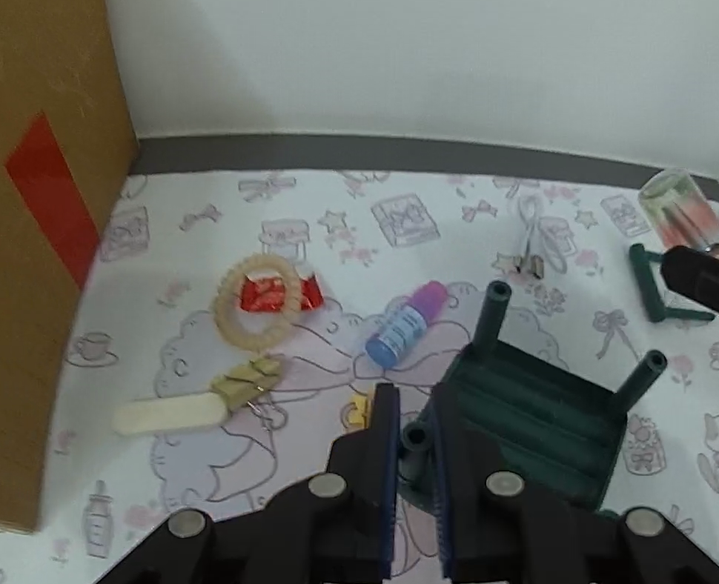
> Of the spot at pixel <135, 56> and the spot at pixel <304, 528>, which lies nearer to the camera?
The spot at pixel <304, 528>
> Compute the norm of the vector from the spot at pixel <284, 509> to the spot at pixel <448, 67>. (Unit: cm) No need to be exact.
32 centimeters
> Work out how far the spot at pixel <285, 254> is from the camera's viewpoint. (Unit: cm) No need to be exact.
28 centimeters
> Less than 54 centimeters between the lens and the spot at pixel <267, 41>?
Yes
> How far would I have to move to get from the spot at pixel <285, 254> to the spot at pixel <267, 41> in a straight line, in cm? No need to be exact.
15 centimeters
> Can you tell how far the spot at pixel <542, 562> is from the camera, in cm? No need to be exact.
5 centimeters
